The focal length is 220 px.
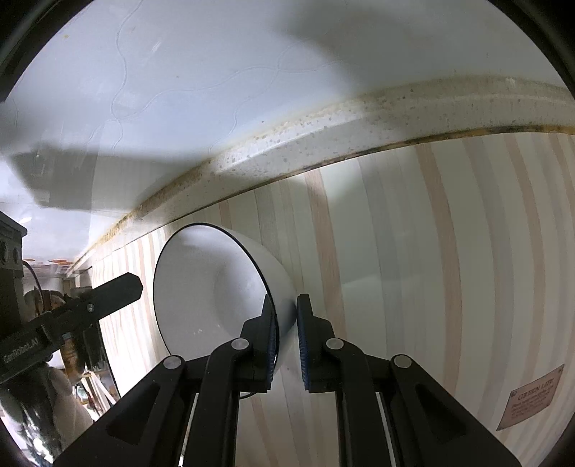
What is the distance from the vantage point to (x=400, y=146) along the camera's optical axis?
0.125 meters

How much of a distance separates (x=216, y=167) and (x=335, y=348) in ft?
0.452

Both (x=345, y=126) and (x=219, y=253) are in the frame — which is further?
(x=219, y=253)

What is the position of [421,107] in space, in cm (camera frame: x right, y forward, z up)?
(8.0, 9.2, 8.1)

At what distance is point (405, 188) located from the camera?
125 mm

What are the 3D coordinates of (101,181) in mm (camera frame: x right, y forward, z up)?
(-173, 149, 59)

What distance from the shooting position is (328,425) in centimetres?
14.0

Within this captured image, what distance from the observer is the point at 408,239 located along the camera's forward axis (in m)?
0.124

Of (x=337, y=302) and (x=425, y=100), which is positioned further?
(x=337, y=302)

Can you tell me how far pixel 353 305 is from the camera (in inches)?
5.48

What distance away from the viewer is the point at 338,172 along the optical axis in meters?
0.145

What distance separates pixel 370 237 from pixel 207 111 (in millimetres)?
126

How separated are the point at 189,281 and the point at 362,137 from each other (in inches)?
6.19

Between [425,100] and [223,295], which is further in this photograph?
[223,295]

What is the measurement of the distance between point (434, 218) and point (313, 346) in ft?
0.355

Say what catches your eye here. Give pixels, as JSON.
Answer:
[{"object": "small brown label", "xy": [531, 399]}]

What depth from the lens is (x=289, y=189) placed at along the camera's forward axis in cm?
16.4

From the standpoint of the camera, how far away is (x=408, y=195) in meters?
0.124
